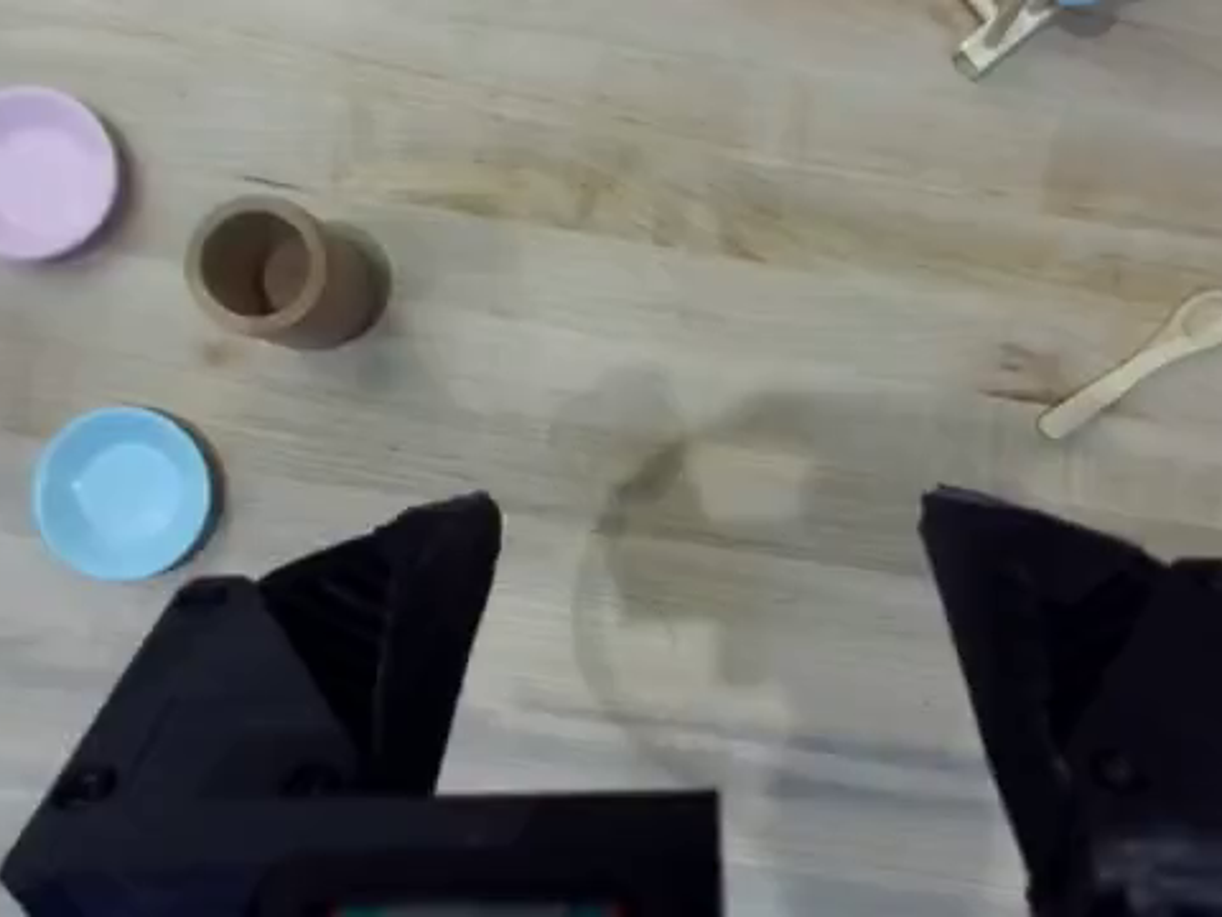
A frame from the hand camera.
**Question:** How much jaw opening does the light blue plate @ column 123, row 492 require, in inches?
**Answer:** Roughly 3.3 inches.

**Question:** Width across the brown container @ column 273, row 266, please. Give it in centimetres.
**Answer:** I'd say 5.5 centimetres.

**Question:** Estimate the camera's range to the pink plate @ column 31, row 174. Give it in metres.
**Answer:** The camera is 0.430 metres from the pink plate @ column 31, row 174.

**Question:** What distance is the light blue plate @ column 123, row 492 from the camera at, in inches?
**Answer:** Roughly 16.9 inches from the viewpoint.

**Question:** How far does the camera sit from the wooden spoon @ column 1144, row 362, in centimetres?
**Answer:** About 44.3 centimetres from the camera.

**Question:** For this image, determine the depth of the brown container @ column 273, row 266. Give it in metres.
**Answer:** It's 0.422 metres away.

